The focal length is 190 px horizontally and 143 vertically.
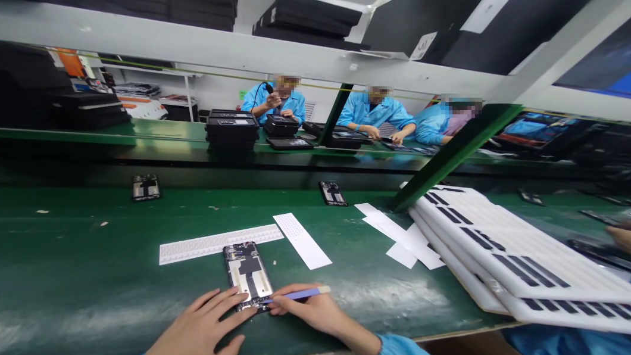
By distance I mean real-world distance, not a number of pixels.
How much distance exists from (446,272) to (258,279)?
0.452 meters

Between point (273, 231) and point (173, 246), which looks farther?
point (273, 231)

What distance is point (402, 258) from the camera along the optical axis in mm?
508

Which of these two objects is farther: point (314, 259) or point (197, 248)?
point (314, 259)

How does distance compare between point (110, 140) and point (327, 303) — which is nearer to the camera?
point (327, 303)

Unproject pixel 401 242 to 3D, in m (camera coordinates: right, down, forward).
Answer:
(0.222, 0.236, 0.563)

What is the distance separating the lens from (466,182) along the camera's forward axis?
2.256 metres

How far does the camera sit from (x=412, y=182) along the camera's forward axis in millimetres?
636

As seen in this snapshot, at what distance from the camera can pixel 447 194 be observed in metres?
0.734

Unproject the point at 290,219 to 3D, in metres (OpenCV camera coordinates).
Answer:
(-0.071, 0.157, 0.512)

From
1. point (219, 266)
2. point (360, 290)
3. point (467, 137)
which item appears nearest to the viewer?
point (219, 266)

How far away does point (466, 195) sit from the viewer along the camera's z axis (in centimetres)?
76.4

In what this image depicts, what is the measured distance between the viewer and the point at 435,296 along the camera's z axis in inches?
17.28

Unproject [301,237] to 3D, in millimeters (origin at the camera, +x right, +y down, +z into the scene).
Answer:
(-36, 202, 465)

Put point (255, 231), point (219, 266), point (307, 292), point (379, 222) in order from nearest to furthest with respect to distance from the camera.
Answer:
point (307, 292) → point (219, 266) → point (255, 231) → point (379, 222)

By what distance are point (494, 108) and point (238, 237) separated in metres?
0.613

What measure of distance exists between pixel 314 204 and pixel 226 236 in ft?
1.019

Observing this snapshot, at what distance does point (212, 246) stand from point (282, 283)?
181mm

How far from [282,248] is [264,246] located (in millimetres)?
43

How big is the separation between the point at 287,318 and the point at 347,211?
40.3 centimetres

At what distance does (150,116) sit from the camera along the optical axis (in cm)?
115.4

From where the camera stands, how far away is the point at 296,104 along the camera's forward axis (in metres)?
1.425

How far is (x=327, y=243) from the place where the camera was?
47.5 centimetres
